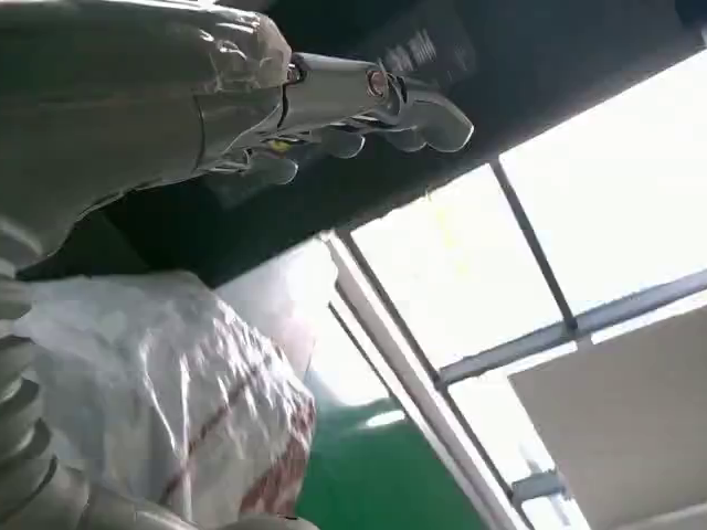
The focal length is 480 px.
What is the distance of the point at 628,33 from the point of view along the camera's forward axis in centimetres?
26.2

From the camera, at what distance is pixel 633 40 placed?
0.864 ft

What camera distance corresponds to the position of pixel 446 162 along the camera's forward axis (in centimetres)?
30.4

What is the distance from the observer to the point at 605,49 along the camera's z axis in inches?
10.51

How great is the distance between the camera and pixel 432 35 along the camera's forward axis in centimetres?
27.8

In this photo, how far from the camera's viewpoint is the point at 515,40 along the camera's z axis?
0.27m

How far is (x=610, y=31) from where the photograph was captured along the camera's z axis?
0.26 meters

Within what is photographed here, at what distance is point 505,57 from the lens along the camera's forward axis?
27.7 cm

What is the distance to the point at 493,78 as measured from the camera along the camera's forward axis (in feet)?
0.92
